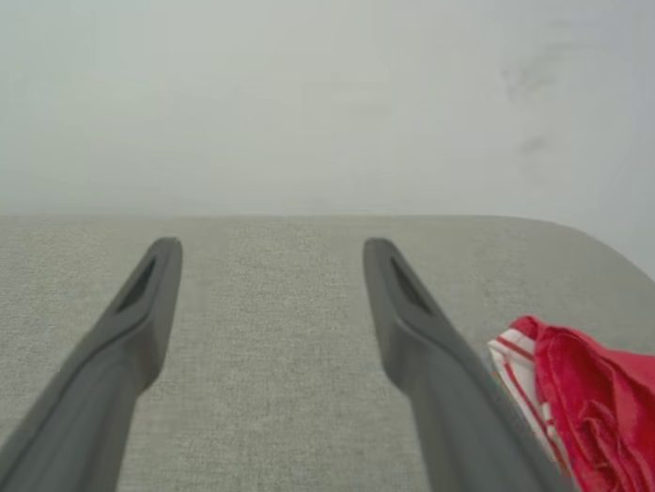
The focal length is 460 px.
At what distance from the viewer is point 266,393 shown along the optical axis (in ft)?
0.83

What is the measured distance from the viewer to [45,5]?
18.10 inches

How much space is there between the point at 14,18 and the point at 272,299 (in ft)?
1.49

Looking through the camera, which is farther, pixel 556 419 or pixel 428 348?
pixel 556 419

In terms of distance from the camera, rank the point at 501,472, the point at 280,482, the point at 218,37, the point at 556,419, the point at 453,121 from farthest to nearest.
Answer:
the point at 453,121 > the point at 218,37 > the point at 556,419 > the point at 280,482 > the point at 501,472

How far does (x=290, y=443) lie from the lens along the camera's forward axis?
230 mm

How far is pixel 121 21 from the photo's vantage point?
18.82 inches

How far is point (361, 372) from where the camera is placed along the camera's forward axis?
27.2 cm

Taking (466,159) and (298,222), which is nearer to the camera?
(298,222)

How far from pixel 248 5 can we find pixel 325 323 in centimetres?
37.4

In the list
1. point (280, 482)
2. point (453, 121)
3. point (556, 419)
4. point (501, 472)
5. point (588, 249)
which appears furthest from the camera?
point (453, 121)

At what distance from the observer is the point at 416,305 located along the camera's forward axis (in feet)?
0.30

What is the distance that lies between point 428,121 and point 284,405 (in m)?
0.43

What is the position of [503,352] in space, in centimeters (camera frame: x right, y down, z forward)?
(10.0, 6.0, 28.1)

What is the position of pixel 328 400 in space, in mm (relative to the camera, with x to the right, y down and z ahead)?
(0, 83, 254)

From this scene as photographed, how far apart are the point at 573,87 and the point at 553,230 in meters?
0.21

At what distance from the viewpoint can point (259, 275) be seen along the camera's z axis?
0.34m

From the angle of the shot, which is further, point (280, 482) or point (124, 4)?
point (124, 4)

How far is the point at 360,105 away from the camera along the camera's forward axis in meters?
0.56

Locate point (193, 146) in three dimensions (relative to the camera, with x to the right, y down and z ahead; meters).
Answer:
(-0.169, -0.126, 0.557)

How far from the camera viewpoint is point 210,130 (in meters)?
0.55

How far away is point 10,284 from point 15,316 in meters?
0.04

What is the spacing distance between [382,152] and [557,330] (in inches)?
14.48
